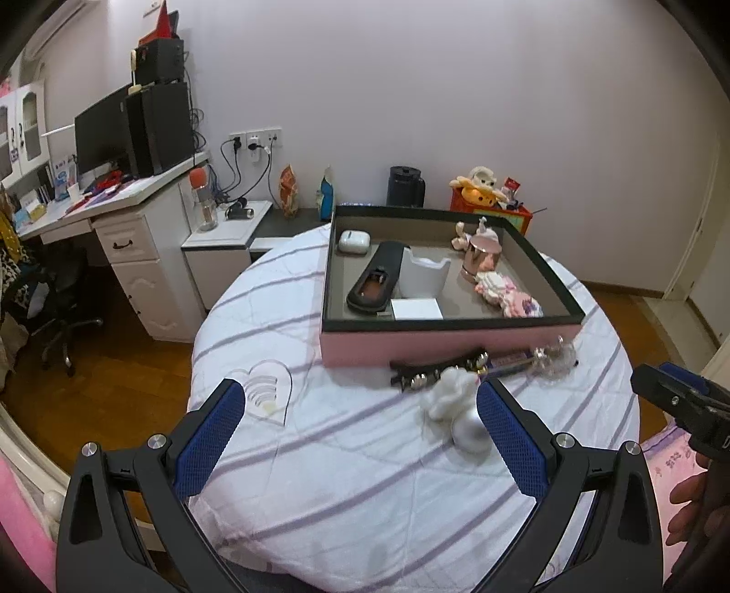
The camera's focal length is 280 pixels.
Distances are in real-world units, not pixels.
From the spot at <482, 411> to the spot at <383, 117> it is 1.189 m.
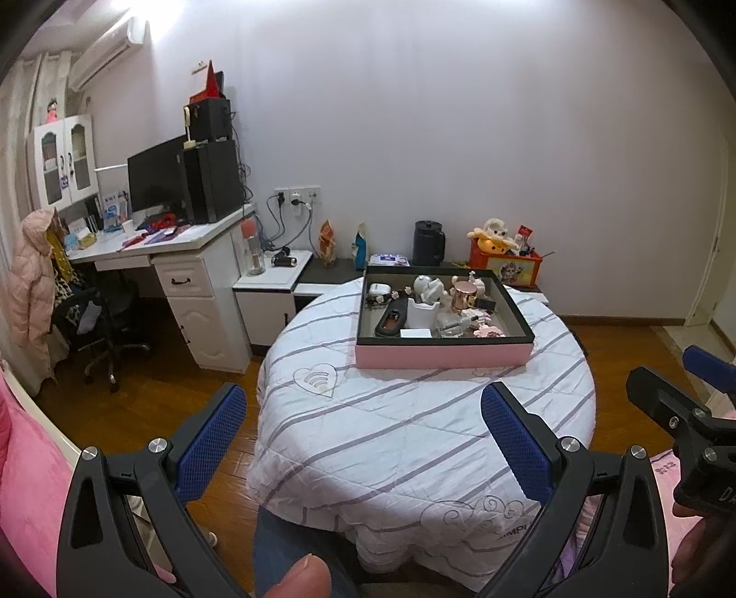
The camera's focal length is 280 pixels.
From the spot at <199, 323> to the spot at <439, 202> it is 1.282 m.
